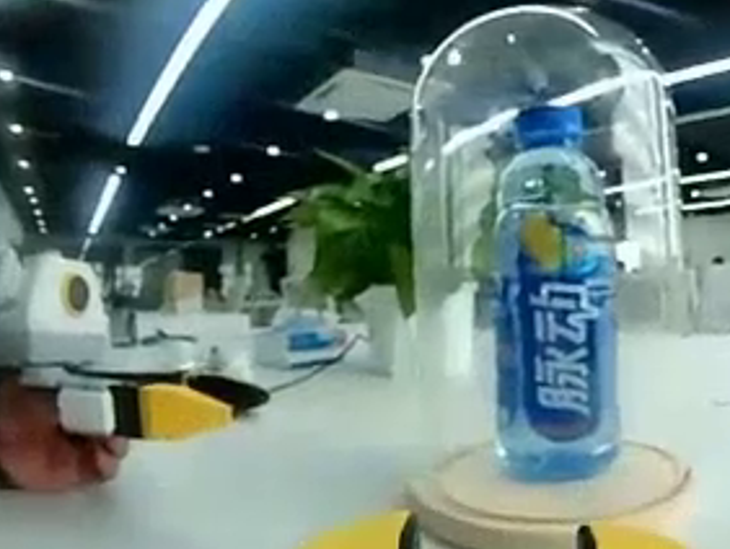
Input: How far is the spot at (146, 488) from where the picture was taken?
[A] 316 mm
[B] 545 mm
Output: A
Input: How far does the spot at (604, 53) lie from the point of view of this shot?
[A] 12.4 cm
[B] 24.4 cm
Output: B
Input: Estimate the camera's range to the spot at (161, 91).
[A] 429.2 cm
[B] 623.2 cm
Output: A
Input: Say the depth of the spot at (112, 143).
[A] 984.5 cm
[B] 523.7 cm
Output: B
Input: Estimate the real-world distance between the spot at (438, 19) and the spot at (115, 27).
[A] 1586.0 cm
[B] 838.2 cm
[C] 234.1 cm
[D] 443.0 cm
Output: C
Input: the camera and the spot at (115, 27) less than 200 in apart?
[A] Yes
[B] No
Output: A
